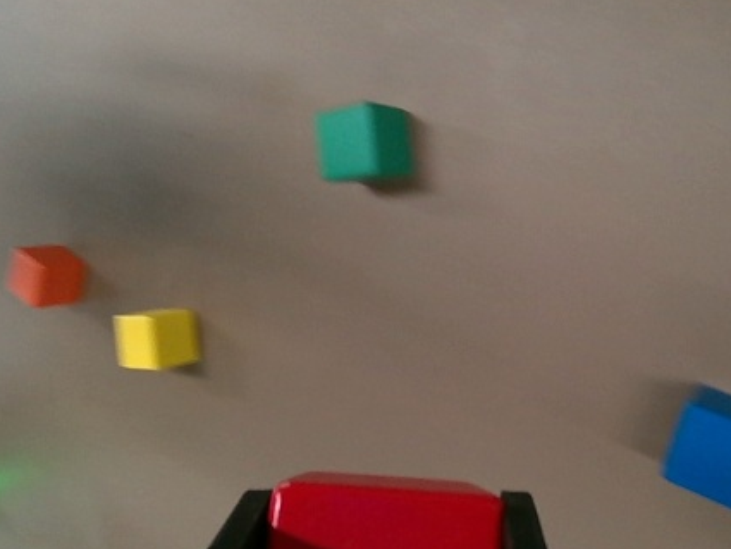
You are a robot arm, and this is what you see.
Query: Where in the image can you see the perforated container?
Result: no perforated container in view
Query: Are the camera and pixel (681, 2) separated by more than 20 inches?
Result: no
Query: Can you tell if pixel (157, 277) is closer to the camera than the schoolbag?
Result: not visible
